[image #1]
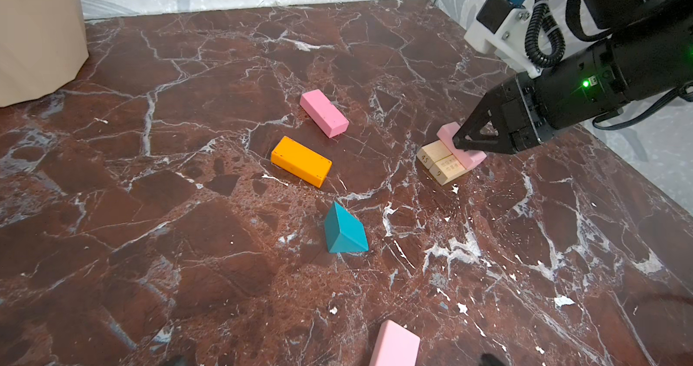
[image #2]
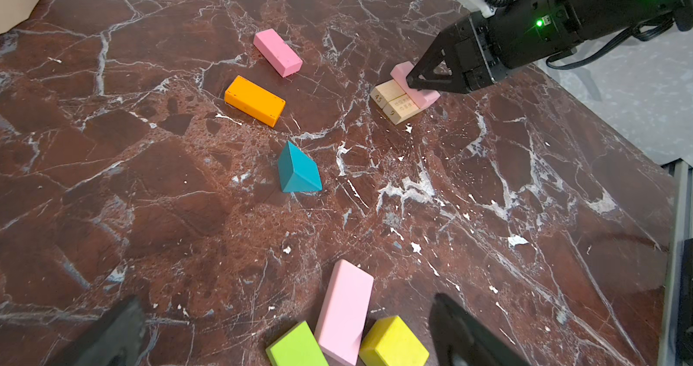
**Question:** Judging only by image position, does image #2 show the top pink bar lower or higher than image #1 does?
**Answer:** Higher.

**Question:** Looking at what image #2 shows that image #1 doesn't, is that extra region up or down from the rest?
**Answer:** Down.

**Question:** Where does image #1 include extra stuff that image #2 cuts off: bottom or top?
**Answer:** Top.

